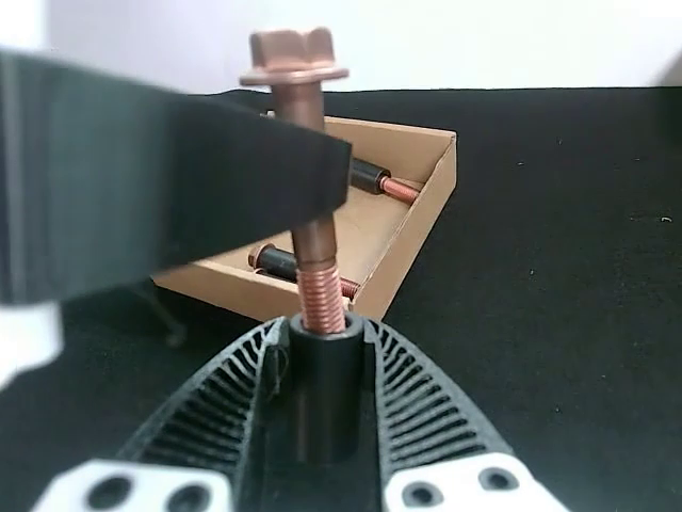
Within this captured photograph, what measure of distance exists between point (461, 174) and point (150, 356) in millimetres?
240

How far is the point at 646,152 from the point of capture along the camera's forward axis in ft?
1.105

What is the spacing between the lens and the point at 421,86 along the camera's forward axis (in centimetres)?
45.2

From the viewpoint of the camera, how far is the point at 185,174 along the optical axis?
6.3 centimetres

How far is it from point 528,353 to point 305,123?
7.36 inches

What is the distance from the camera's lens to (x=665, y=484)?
18.6 cm

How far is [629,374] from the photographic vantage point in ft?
0.726

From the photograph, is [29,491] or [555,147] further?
[555,147]

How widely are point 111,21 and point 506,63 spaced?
0.392 m

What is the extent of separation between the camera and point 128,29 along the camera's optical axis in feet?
1.614

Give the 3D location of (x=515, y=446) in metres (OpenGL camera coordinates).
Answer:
(0.069, -0.081, -0.206)

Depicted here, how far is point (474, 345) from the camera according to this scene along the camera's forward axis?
0.245 meters

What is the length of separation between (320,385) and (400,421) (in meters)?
0.032

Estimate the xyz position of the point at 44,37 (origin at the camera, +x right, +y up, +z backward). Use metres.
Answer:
(-0.339, 0.240, -0.526)

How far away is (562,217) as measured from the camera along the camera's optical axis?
303 millimetres

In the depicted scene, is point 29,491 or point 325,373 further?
point 29,491

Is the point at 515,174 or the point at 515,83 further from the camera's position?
the point at 515,83
